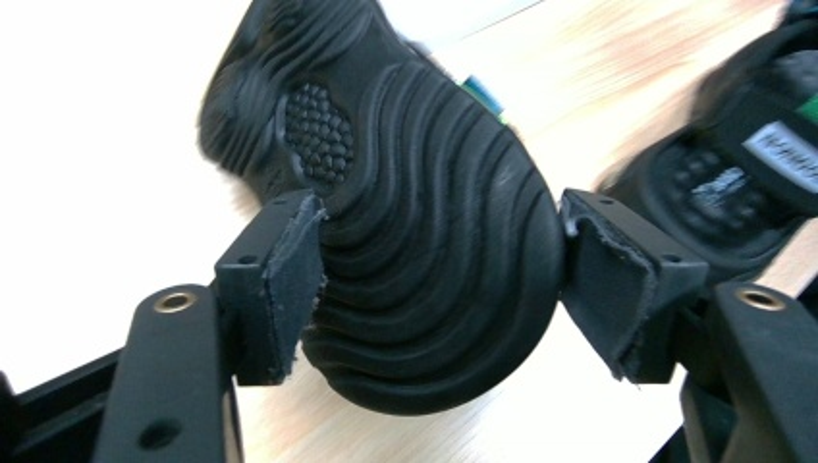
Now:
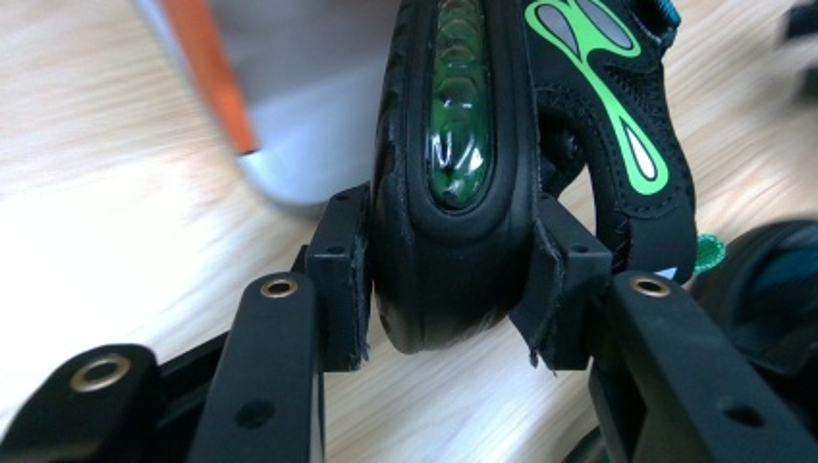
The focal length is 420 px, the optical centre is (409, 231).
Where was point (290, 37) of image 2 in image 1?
out of view
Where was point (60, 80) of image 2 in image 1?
out of view
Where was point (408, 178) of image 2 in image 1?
moved
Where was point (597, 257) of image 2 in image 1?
on the gripper
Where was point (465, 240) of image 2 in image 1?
moved
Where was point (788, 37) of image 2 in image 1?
out of view
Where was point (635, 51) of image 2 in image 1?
out of view
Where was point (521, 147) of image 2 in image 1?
moved
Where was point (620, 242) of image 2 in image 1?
moved
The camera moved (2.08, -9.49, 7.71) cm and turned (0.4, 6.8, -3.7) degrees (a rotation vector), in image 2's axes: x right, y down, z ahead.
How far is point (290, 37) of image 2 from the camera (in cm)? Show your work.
Match in image 1: out of view, so can't triangulate
Depth ≈ 18.7 cm
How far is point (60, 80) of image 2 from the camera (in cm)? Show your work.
Match in image 1: out of view, so can't triangulate
Depth ≈ 16.1 cm
